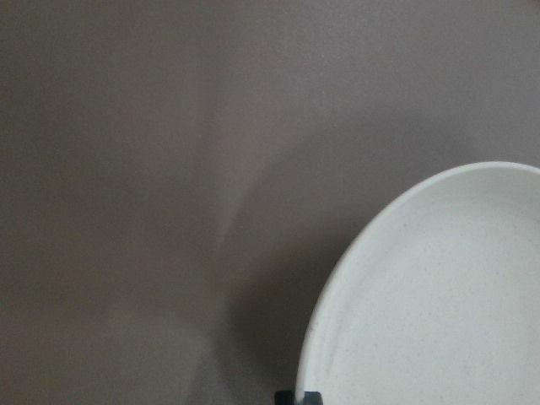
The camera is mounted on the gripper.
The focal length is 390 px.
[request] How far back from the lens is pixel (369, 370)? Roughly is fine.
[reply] I'd say 18 cm.
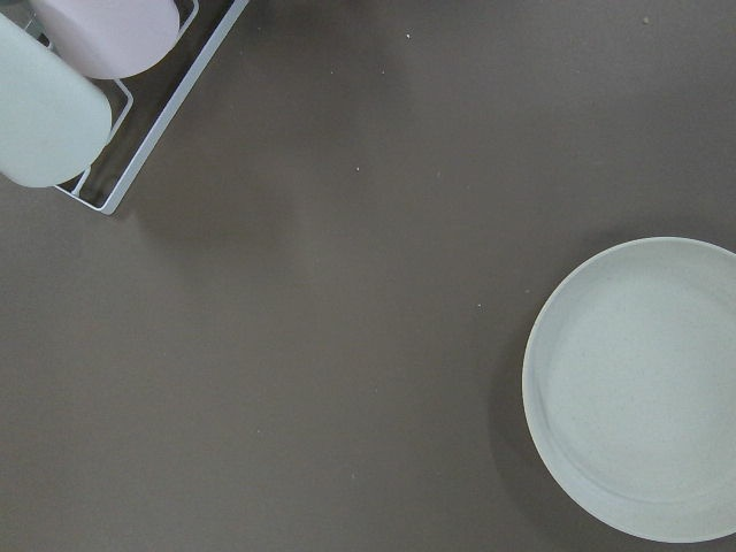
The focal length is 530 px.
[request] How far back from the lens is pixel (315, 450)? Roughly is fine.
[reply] I'd say 38 cm.
